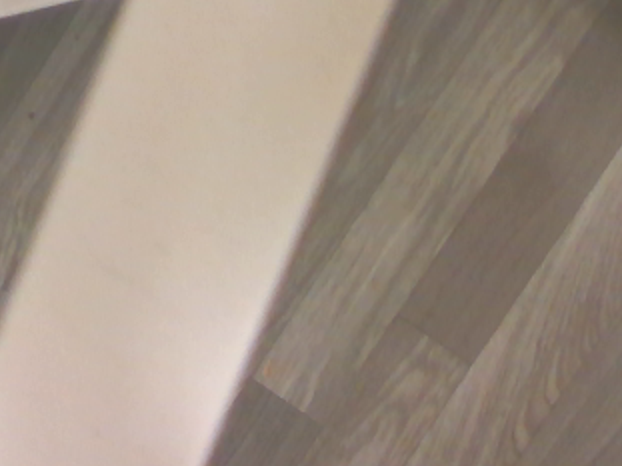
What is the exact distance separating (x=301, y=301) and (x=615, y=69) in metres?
0.276

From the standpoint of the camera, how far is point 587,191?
876 mm

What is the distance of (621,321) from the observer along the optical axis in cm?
88.6

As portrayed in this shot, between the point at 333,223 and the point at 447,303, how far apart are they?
0.326 ft

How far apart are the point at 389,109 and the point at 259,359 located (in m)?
0.205

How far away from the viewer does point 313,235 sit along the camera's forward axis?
0.882m

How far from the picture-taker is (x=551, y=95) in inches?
34.19

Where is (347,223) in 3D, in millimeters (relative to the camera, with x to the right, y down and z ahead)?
(26, -7, 880)

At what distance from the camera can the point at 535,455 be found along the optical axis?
898 mm

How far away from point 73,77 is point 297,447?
31.5 centimetres

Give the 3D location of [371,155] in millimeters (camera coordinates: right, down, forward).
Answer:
(43, -56, 875)

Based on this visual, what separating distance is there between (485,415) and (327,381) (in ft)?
0.377

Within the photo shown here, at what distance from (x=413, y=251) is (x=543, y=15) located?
0.191 meters

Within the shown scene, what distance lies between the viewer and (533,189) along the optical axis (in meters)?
0.876

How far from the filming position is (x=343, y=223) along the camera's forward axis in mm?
880

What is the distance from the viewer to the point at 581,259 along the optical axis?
0.882 metres

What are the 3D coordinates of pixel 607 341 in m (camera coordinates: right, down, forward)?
(0.209, 0.075, 0.888)

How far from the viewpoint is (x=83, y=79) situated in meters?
0.870
